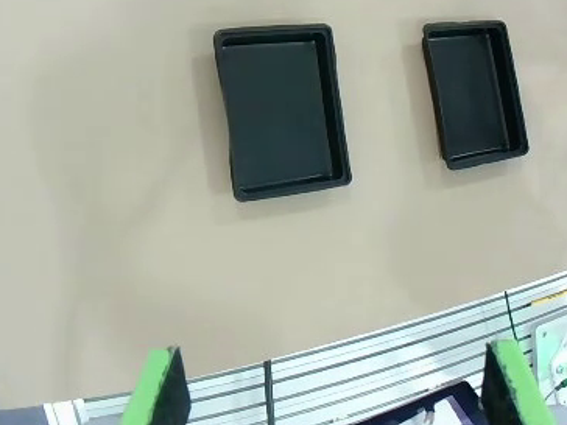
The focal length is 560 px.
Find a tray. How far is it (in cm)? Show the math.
Location: (278, 75)
Edge pixels: (271, 27), (293, 193)
Span in the image = sqrt((293 - 271)^2 + (193 - 27)^2) = 167 px
True span: about 19.0 cm
Depth = focal length * true span / span in the image = 560 * 19.0 / 167 = 63.7 cm
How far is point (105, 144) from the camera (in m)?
0.569
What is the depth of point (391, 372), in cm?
85.2
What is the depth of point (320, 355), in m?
0.809
